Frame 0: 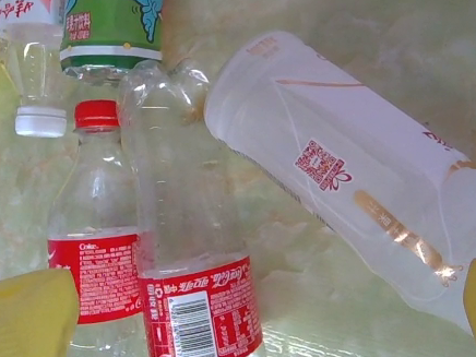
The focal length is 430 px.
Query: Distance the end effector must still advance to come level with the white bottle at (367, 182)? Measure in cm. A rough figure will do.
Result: 8
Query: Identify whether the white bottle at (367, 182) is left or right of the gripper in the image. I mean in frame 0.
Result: right
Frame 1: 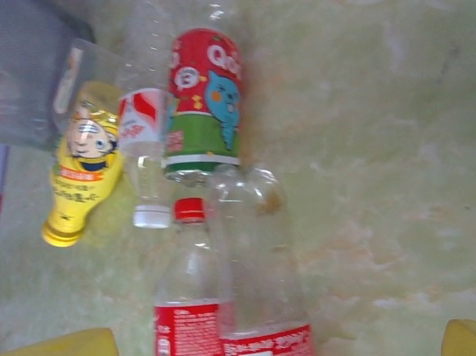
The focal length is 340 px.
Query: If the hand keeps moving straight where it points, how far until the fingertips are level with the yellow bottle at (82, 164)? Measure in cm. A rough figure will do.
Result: 27
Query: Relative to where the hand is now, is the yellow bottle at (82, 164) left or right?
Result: left
